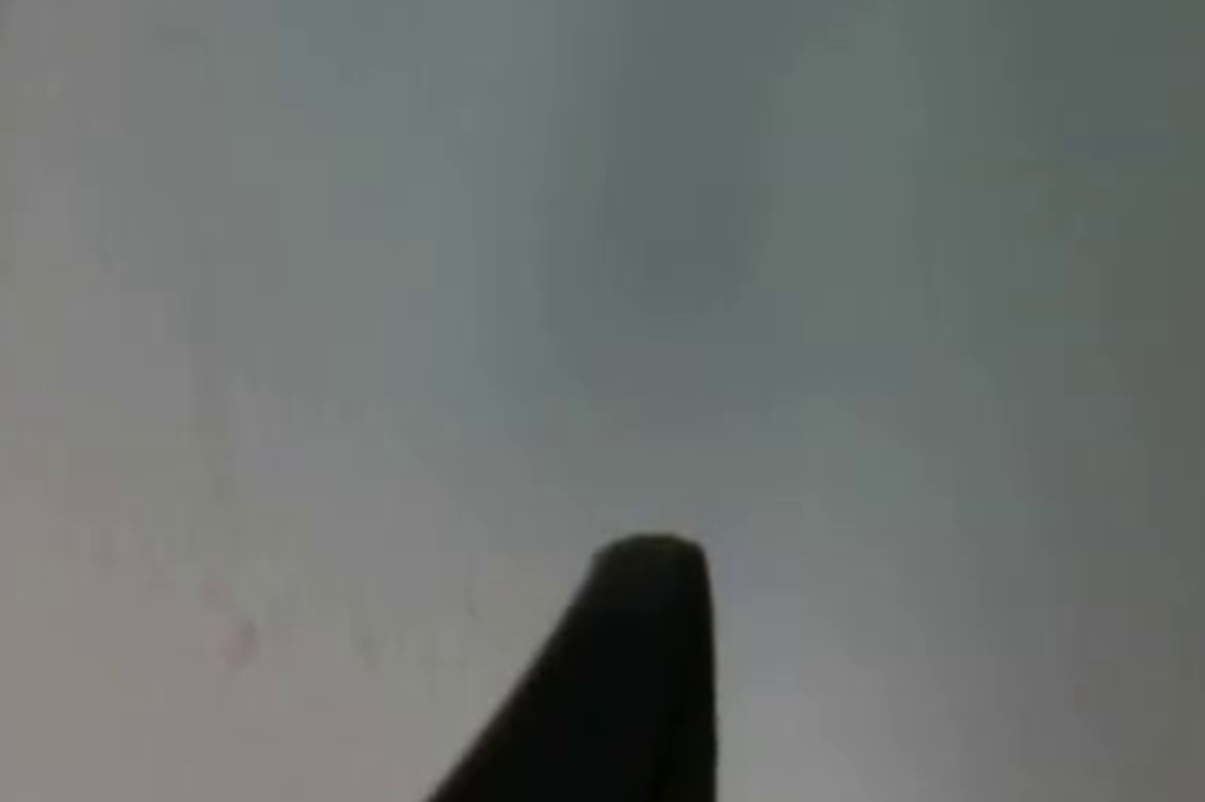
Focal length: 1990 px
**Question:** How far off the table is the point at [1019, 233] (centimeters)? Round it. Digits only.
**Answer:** 0

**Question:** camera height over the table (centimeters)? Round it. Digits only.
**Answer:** 26

